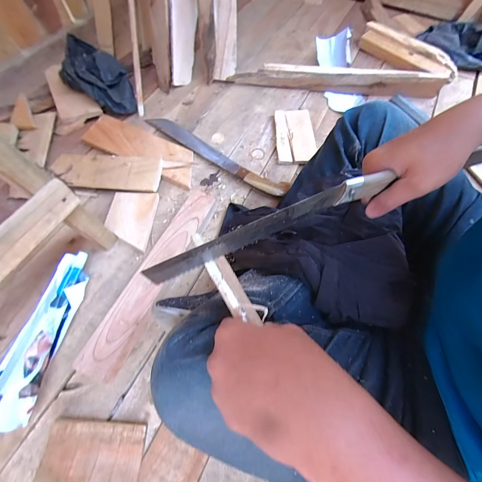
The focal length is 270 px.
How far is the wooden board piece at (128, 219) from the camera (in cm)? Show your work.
Edge pixels: (157, 193), (140, 251)
Real size ≈ 12.7 cm
Apparent size = √((157 - 140)² + (251 - 193)²) = 60 px
Depth = focal length · real size / apparent size = 270 · 12.7 / 60 = 57.1 cm
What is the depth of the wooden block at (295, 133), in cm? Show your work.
Edge pixels: (296, 109), (296, 163)
Real size ≈ 13.9 cm
Apparent size = 163 - 109 = 54 px
Depth = focal length · real size / apparent size = 270 · 13.9 / 54 = 69.5 cm
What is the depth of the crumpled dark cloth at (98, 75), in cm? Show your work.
Edge pixels: (65, 52), (137, 104)
Real size ≈ 23.4 cm
Apparent size = √((137 - 65)² + (104 - 52)²) = 89 px
Depth = focal length · real size / apparent size = 270 · 23.4 / 89 = 71.0 cm
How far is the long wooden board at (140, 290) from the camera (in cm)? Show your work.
Edge pixels: (210, 195), (87, 380)
Real size ≈ 41.0 cm
Apparent size = √((210 - 87)² + (380 - 195)²) = 222 px
Depth = focal length · real size / apparent size = 270 · 41.0 / 222 = 49.9 cm
